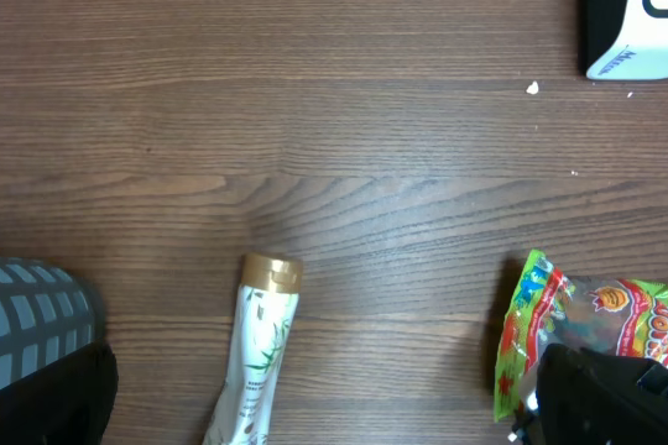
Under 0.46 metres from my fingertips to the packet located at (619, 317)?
yep
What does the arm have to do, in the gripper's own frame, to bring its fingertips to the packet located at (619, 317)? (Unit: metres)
right 0.227 metres, down 0.126 metres, forward 0.171 metres
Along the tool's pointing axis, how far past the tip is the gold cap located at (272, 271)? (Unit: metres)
roughly 0.186 metres
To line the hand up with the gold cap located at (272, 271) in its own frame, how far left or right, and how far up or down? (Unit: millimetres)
left 37 millimetres, down 94 millimetres
